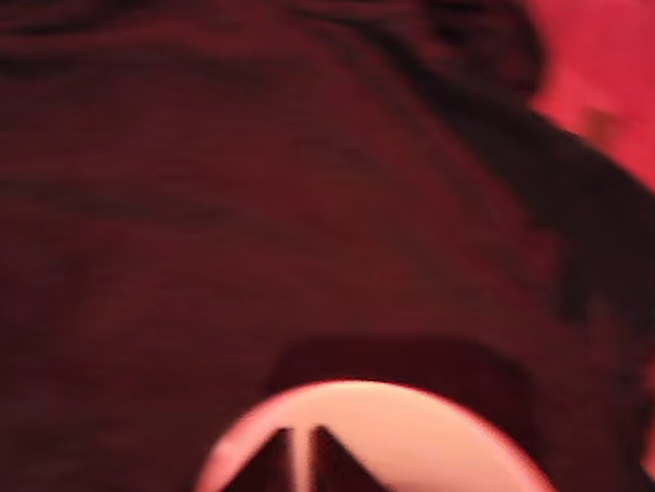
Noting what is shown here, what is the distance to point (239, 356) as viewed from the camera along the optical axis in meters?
0.278

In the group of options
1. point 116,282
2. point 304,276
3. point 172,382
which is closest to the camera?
point 172,382

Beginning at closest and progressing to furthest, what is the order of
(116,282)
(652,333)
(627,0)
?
(116,282)
(652,333)
(627,0)

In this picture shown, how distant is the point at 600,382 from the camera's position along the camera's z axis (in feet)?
1.001

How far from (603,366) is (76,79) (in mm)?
257

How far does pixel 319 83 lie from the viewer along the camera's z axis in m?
0.364

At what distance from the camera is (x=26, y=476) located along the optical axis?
0.229 metres

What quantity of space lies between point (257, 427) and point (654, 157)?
0.332 metres

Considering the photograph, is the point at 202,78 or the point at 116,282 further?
the point at 202,78

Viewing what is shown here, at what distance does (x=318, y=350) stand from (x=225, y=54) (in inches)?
6.07

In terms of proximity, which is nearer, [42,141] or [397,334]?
[397,334]

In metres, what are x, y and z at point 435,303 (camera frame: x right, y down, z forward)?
(0.044, 0.024, 0.314)

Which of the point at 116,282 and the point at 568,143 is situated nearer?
the point at 116,282

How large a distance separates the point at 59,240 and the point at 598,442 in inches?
8.62

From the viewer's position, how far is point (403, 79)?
0.375 metres

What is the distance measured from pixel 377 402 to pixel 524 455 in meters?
0.109

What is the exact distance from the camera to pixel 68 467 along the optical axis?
0.767 ft

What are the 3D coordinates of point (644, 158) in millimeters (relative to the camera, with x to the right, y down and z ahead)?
(170, -47, 428)

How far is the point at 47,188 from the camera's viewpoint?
12.28 inches

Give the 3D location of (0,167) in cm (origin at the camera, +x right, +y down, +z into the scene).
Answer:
(-13.8, -3.4, 31.4)

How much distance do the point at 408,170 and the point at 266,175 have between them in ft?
0.214

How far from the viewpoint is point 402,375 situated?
0.946 feet

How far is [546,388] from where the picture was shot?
296mm
